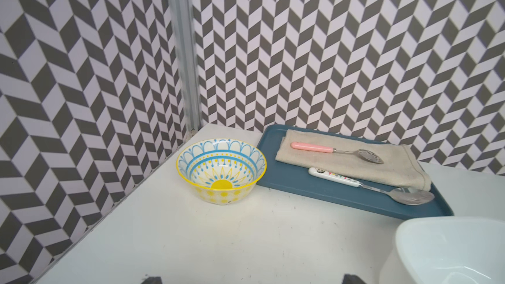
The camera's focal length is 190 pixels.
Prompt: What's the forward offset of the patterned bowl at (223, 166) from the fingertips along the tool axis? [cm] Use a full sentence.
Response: Ignoring sideways offset, the patterned bowl at (223, 166) is ahead of the fingertips along the gripper's pointing direction by 24.8 cm.

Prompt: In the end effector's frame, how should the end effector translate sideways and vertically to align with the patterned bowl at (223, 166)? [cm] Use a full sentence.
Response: Move the gripper 2.5 cm to the left and 6.9 cm down.

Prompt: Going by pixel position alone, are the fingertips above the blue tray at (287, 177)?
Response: No.

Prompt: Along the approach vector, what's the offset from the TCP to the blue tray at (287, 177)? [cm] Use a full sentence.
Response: Only counting the approach direction, the blue tray at (287, 177) is forward of the fingertip plane by 23.6 cm.

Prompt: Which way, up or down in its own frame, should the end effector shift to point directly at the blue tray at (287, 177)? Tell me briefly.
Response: Move the gripper down.

